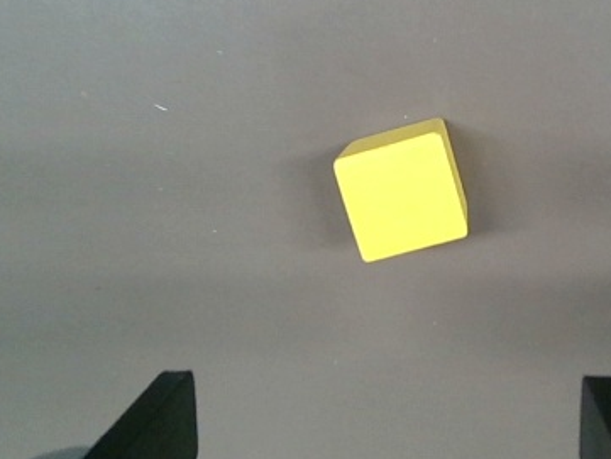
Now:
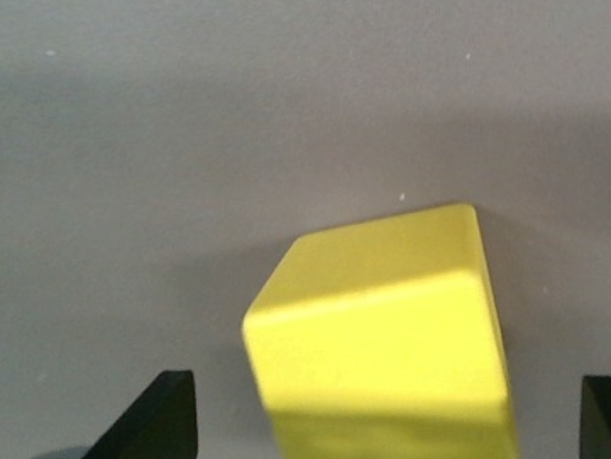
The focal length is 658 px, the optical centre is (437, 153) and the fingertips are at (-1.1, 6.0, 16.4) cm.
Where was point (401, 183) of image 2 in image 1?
[405, 108]
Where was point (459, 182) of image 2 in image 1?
[435, 106]
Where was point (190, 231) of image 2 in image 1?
[294, 143]
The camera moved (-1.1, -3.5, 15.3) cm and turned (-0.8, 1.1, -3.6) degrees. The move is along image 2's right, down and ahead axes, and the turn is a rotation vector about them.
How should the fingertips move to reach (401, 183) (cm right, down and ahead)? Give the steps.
In image 1: (405, 108)
Lens distortion: small
With the camera's turn undone = (405, 108) rotated by (0.8, -1.1, 3.6) degrees = (395, 96)
Parallax in y = 96 - 183 = -87 px
Pixels from centre = 96 - 153 = -57 px
Depth = (focal length * move down - pixels from centre * move ahead) / parallax = (658 * (-3.5) - (-57) * 15.3) / (-87) = (-2303 - (-872.1)) / (-87) = -1430.9 / (-87) = 16.4 cm
Right of the camera = (x - centre x) * depth / focal length = (401 - 437) * 16.4 / 658 = -0.9 cm
Down from the camera = (y - centre y) * depth / focal length = (183 - 153) * 16.4 / 658 = 0.7 cm
From the fingertips = (right, down, depth) - fingertips = (-0.9, 0.7, 16.4) - (-1.1, 6.0, 16.4) = (0.2, -5.3, 0.0) cm
Between the fingers? no
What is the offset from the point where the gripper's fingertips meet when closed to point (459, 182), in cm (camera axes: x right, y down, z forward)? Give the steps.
In image 1: (435, 106)
Lens distortion: small
With the camera's turn undone = (435, 106) rotated by (0.8, -1.1, 3.6) degrees = (426, 96)
Parallax in y = 96 - 182 = -86 px
Pixels from centre = 96 - 153 = -57 px
Depth = (focal length * move down - pixels from centre * move ahead) / parallax = (658 * (-3.5) - (-57) * 15.3) / (-86) = (-2303 - (-872.1)) / (-86) = -1430.9 / (-86) = 16.6 cm
Right of the camera = (x - centre x) * depth / focal length = (459 - 437) * 16.6 / 658 = 0.6 cm
Down from the camera = (y - centre y) * depth / focal length = (182 - 153) * 16.6 / 658 = 0.7 cm
From the fingertips = (right, down, depth) - fingertips = (0.6, 0.7, 16.6) - (-1.1, 6.0, 16.4) = (1.7, -5.3, 0.2) cm
Between the fingers? no
